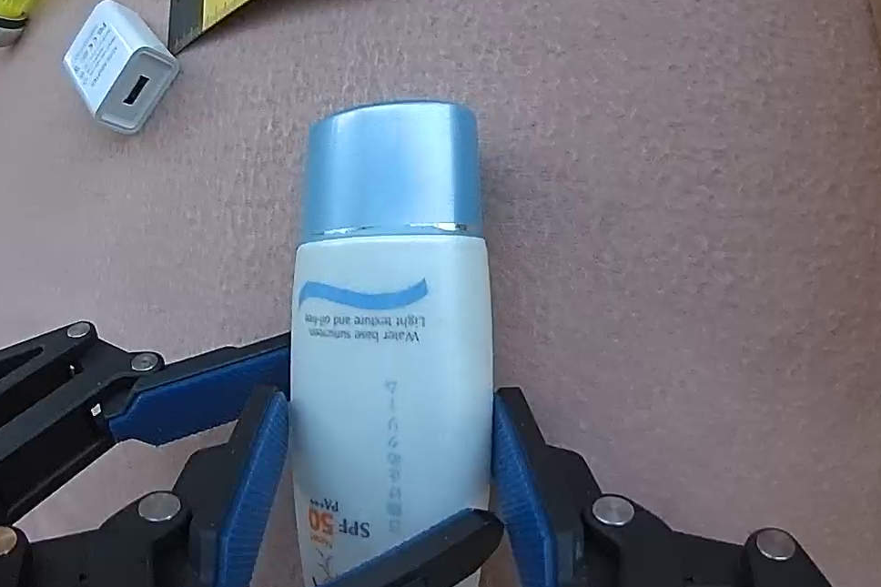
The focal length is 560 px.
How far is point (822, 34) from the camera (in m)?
0.10
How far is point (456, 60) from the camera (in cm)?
14.2
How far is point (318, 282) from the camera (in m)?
0.11
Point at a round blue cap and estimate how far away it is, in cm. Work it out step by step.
Pixel: (389, 165)
Endpoints: (305, 173), (478, 167)
Apparent size = sqrt((478 - 305)^2 + (173 - 167)^2) = 173 px
True size: about 3.5 cm
Distance = focal length * true size / apparent size = 560 * 3.5 / 173 = 11.3 cm
